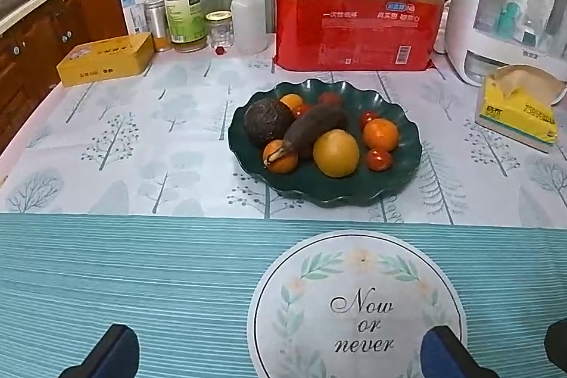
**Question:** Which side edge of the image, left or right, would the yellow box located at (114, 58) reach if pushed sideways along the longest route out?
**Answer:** Right

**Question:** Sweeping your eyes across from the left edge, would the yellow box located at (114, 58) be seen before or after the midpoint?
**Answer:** Before

